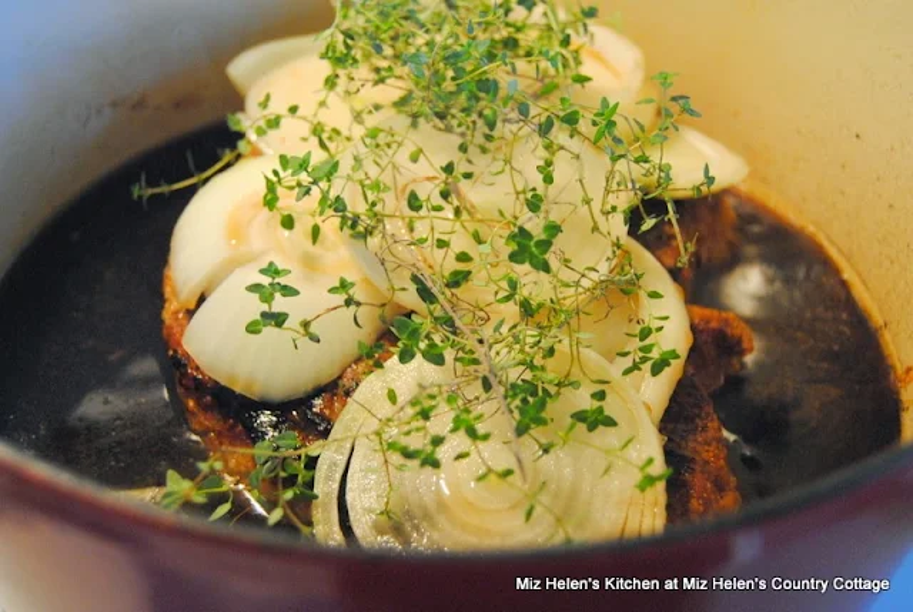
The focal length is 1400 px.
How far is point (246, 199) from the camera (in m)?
0.400
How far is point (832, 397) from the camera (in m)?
0.407
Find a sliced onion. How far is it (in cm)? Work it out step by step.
Pixel: (491, 500)
Edges: (317, 474), (662, 468)
Size in the image = √((662 − 317)² + (474 − 468)²) = 345 px
Actual size ≈ 8.0 cm
Depth = focal length × actual size ÷ size in the image = 1400 × 8.0 ÷ 345 = 32.5 cm
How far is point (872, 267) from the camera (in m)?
0.440
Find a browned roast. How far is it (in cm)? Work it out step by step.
Pixel: (321, 410)
Edges: (180, 393), (719, 422)
Size in the image = √((719 − 180)² + (422 − 393)²) = 540 px
Actual size ≈ 14.3 cm
Depth = focal length × actual size ÷ size in the image = 1400 × 14.3 ÷ 540 = 37.1 cm
